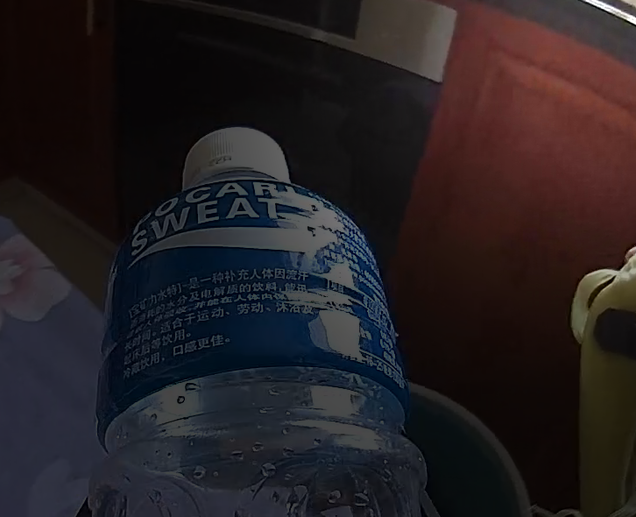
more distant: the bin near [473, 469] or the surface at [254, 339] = bin near [473, 469]
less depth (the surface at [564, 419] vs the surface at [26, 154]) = surface at [564, 419]
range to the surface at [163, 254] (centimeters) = 9.9
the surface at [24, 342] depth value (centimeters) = 34.7
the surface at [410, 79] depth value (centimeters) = 58.6
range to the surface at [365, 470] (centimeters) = 8.6
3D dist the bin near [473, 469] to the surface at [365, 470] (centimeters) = 39.3
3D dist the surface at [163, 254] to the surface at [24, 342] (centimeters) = 31.4
